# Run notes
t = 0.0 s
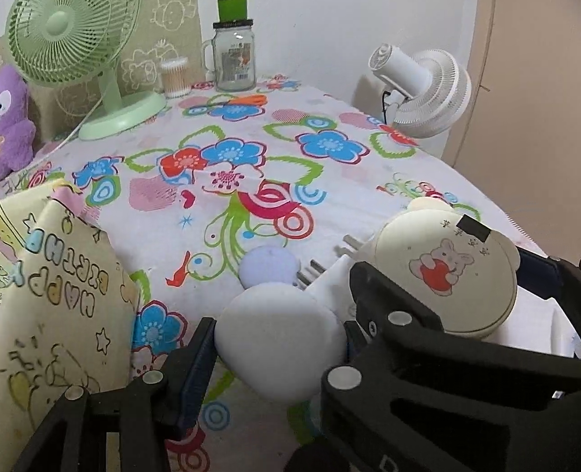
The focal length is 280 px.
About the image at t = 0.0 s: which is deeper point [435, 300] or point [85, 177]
point [85, 177]
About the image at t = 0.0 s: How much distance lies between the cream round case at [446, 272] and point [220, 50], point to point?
about 0.495 m
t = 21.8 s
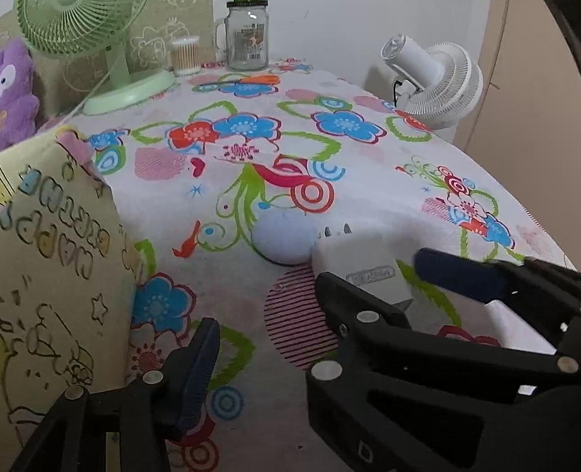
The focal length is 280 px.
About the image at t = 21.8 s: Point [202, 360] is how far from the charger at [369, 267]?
about 0.090 m
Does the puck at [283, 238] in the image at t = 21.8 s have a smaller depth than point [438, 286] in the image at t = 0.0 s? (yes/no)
no
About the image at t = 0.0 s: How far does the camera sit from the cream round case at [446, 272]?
about 0.094 m
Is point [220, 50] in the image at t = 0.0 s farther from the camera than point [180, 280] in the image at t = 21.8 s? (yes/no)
yes
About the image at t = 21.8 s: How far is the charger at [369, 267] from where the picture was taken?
about 0.135 m
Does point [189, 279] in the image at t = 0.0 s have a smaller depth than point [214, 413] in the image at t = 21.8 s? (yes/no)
no
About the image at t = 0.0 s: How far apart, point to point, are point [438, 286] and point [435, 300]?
about 0.006 m
